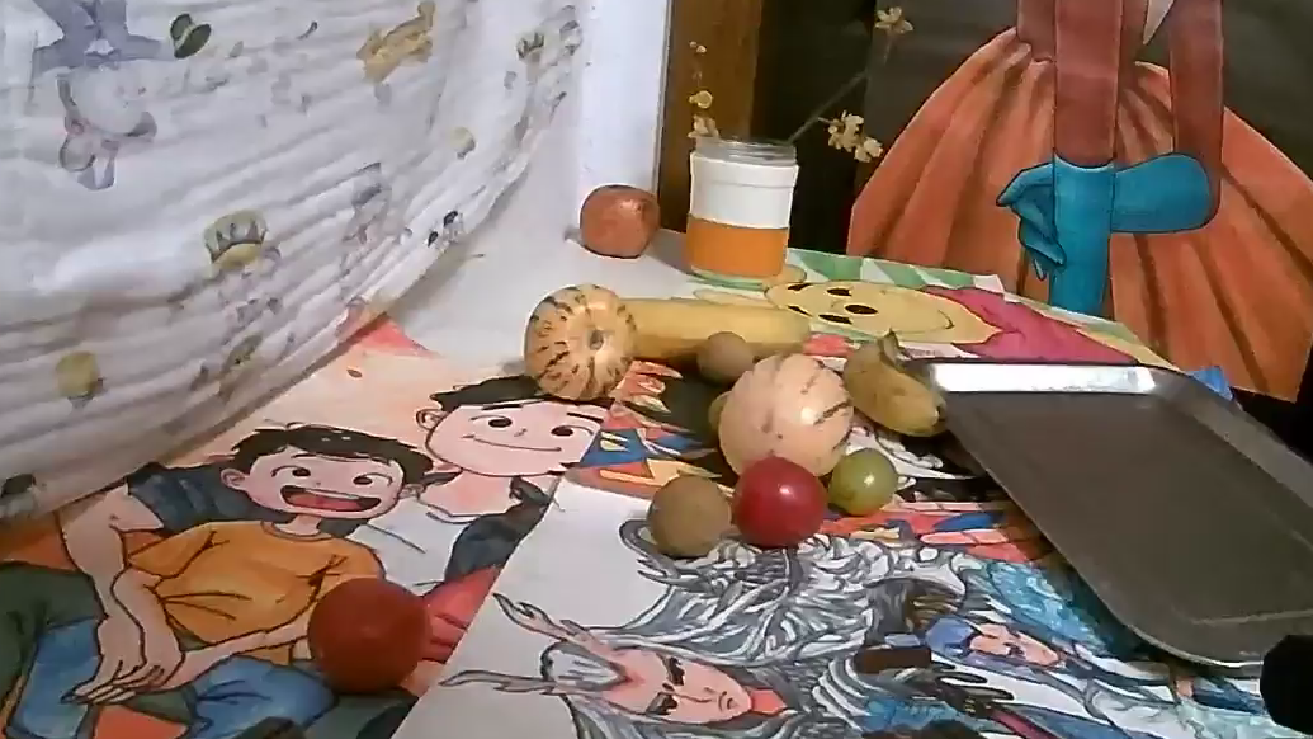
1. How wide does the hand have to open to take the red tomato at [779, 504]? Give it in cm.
3.2 cm or so.
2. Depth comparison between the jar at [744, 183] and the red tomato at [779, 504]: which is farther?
That's the jar.
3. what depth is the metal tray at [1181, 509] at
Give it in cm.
Roughly 37.9 cm from the viewpoint.
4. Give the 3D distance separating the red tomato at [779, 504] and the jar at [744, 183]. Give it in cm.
Just about 43.5 cm.
